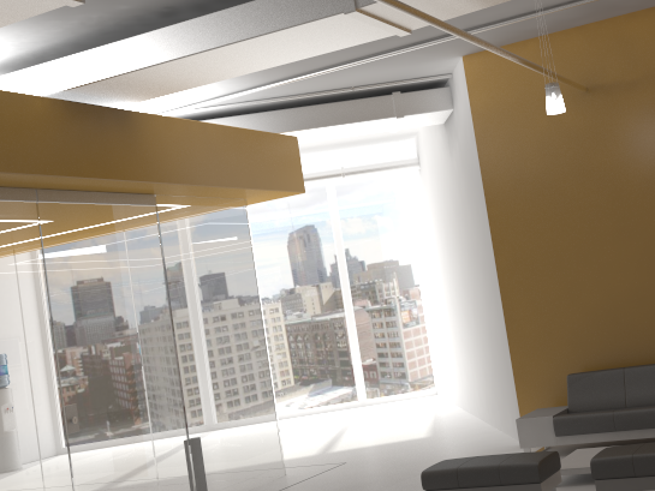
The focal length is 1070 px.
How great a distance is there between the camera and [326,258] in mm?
20154

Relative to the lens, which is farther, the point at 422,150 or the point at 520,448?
the point at 422,150

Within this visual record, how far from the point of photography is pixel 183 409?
36.2 ft

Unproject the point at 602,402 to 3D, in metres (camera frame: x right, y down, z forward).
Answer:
(2.87, 1.64, 11.03)

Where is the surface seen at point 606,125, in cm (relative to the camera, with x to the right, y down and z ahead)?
(304, -131, 1147)

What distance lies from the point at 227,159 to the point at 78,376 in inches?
119

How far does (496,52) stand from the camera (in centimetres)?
900

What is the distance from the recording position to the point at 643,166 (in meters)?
11.3

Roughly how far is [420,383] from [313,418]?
7.26 ft

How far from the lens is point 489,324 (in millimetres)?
13085

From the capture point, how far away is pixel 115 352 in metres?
10.3

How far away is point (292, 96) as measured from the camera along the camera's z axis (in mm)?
13061

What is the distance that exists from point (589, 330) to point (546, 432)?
56.1 inches

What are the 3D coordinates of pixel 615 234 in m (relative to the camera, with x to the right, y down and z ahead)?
(3.13, -0.12, 11.44)

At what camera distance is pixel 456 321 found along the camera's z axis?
16045mm

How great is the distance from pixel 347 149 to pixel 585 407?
8002 mm

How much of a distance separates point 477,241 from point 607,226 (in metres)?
1.99

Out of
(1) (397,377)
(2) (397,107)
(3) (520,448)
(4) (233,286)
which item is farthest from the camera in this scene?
(1) (397,377)

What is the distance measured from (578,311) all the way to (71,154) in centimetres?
568

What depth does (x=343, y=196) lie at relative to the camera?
20.3m

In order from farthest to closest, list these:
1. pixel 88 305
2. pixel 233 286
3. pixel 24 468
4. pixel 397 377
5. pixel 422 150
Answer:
pixel 397 377, pixel 422 150, pixel 233 286, pixel 88 305, pixel 24 468

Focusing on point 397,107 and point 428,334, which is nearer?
point 397,107

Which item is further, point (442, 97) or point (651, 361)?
point (442, 97)
